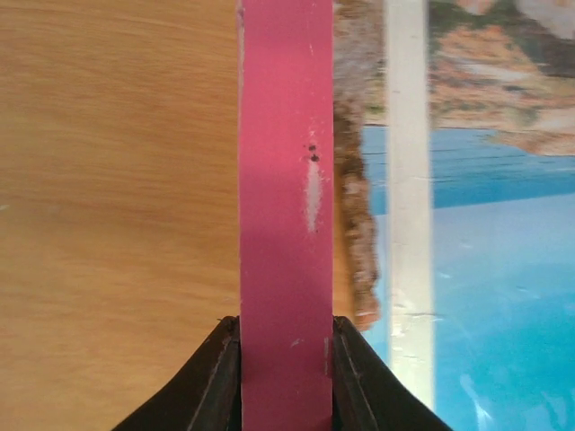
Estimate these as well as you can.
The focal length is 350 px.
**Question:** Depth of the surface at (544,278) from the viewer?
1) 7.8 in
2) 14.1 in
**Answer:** 1

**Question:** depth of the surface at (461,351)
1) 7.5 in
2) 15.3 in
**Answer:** 1

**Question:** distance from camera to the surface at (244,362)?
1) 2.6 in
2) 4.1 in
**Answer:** 1

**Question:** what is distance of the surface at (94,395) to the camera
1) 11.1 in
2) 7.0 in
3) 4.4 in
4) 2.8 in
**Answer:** 2

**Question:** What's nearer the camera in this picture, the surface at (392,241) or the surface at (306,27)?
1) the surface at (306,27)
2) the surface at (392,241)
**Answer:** 1

